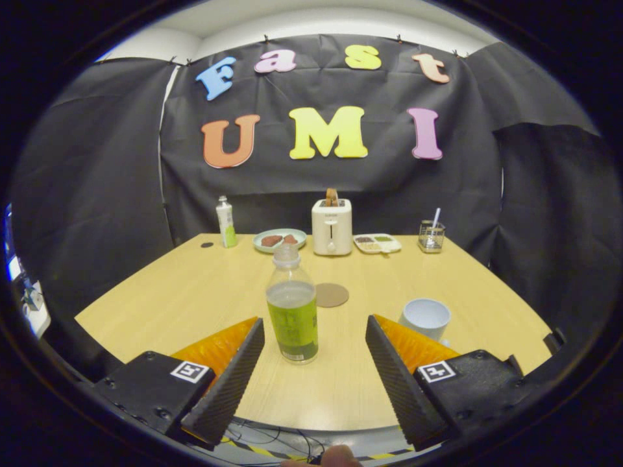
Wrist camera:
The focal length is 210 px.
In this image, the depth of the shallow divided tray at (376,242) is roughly 67.2 centimetres.
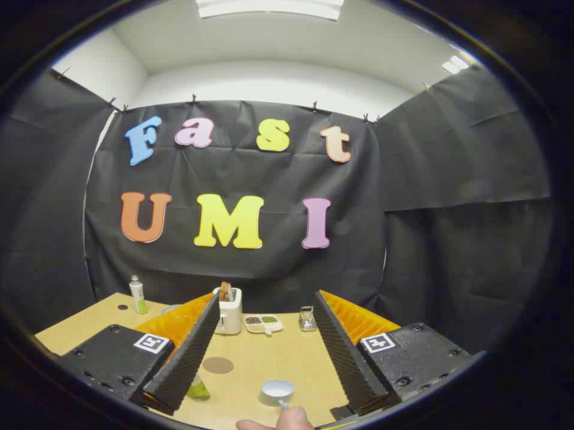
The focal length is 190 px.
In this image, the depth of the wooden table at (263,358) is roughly 43.4 centimetres.
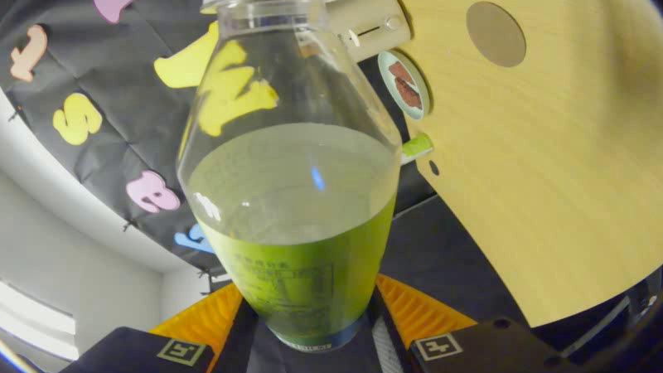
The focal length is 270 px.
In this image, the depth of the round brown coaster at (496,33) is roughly 23.6 centimetres.
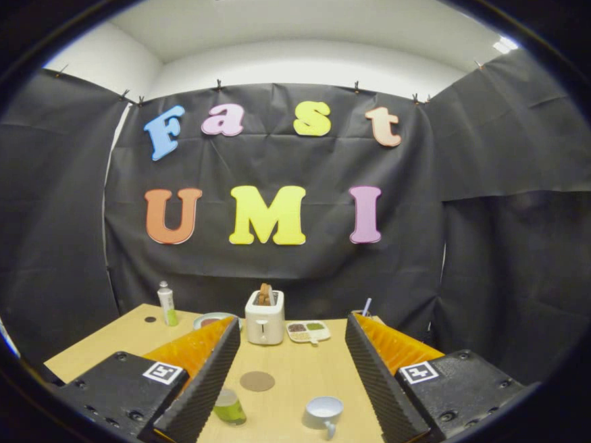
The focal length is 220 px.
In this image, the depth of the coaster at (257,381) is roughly 40.2 centimetres.
